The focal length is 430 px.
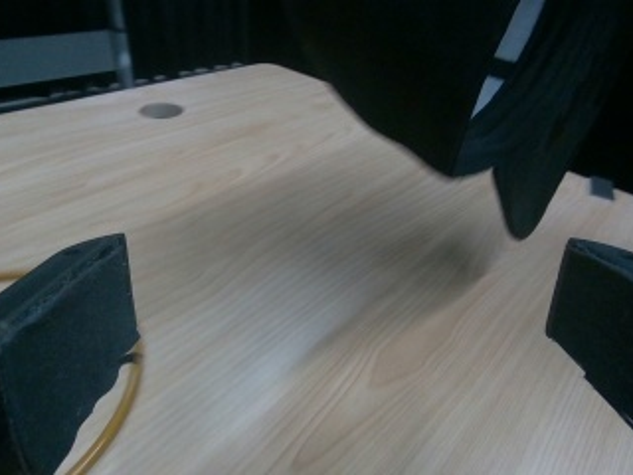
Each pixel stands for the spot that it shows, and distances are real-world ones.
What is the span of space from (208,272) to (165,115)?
10.96 inches

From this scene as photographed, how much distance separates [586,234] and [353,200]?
0.200 meters

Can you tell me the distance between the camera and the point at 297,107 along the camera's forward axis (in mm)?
544

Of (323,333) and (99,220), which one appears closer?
(323,333)

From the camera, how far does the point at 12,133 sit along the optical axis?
0.414m

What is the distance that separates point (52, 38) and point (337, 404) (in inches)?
70.95

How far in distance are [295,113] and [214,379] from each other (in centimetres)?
38.2

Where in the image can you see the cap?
(463, 80)

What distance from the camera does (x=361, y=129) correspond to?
1.657 ft

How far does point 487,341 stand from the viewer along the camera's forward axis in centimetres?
26.1

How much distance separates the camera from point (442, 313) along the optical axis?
10.82 inches

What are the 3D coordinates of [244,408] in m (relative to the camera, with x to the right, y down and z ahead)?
(-0.035, 0.083, 0.208)

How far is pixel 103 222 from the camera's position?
314 millimetres

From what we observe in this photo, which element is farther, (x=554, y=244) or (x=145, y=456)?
(x=554, y=244)

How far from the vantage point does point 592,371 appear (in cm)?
8.4

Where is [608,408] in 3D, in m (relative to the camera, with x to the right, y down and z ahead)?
(0.154, 0.090, 0.231)

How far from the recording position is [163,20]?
2142mm
